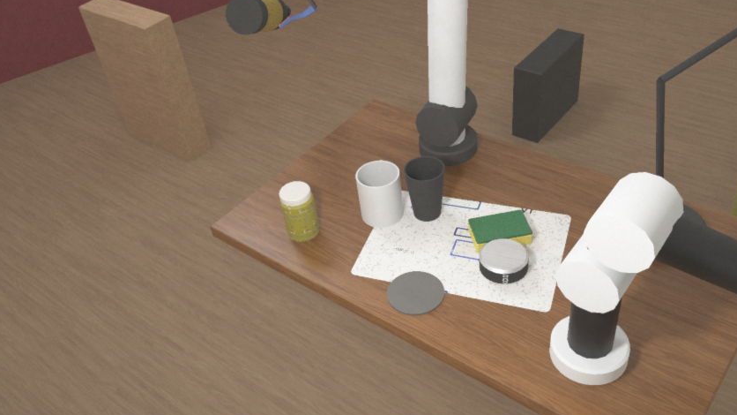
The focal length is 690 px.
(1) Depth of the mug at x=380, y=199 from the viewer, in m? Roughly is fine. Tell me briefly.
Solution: 1.3 m or so.
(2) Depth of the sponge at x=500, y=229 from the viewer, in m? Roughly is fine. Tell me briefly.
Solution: 1.3 m or so.
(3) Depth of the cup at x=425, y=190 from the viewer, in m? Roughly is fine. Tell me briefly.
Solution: 1.3 m or so.
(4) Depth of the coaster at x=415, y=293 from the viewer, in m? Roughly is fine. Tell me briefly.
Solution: 1.2 m or so.
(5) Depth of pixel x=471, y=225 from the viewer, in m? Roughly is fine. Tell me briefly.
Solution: 1.3 m or so.
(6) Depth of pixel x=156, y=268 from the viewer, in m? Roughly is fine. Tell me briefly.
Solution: 2.7 m or so.
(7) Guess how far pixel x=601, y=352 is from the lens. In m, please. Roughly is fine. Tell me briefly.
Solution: Estimated at 1.0 m.
